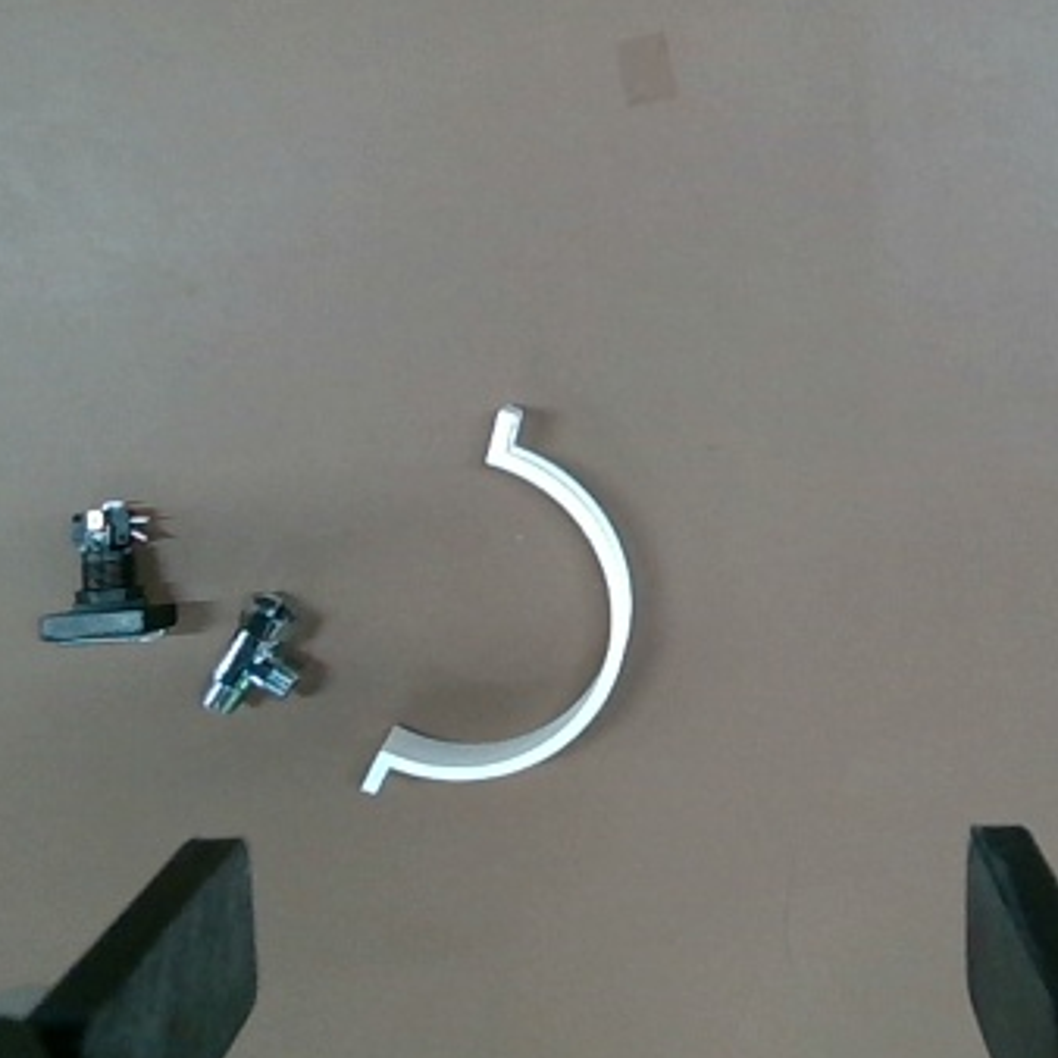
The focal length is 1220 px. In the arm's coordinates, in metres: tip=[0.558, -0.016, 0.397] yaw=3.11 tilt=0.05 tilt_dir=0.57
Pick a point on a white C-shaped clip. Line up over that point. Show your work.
White C-shaped clip: at (421, 755)
Spot straight below the gripper: (704, 436)
Gap right in the picture ~ -0.136 m
Gap up in the picture ~ -0.147 m
Picture right, in the arm's axes = (cos(yaw), sin(yaw)) = (cos(3.11), sin(3.11)) = (-1.000, 0.032)
Picture up, in the arm's axes = (-sin(yaw), cos(yaw)) = (-0.032, -1.000)
Move = gap right * picture right + gap up * picture up = -0.136 * (-1.000, 0.032) + (-0.147) * (-0.032, -1.000) = (0.141, 0.143) m
New position = tip + move = (0.558, -0.016) + (0.141, 0.143) = (0.699, 0.127) m
Length of the move = sqrt(0.141**2 + 0.143**2) = 0.201 m
Lined up before the move (within 0.02 m)? 0.201 >= 0.02, so no
